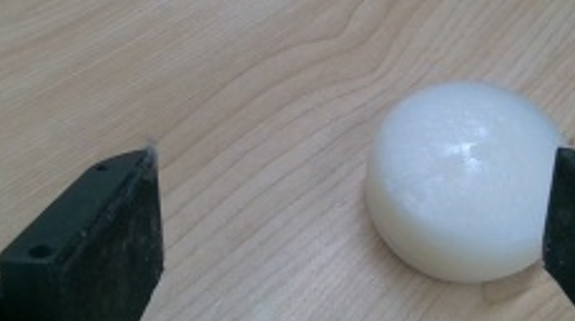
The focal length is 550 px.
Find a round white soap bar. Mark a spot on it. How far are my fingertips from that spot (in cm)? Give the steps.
Where the fingertips would meet: at (343, 187), depth ≈ 11.4 cm
Round white soap bar: at (468, 141), depth ≈ 17.2 cm
Forward = object depth - fingertip depth = 17.2 - 11.4 = 5.8 cm
Right of the fingertips ≈ 4.4 cm
Down from the fingertips ≈ -1.0 cm
Total distance = √(forward² + right² + down²) = √(5.8² + 4.4² + (-1.0)²) = 7.3 cm
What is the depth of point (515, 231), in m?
0.161
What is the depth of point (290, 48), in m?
0.240
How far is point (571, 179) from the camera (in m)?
0.091
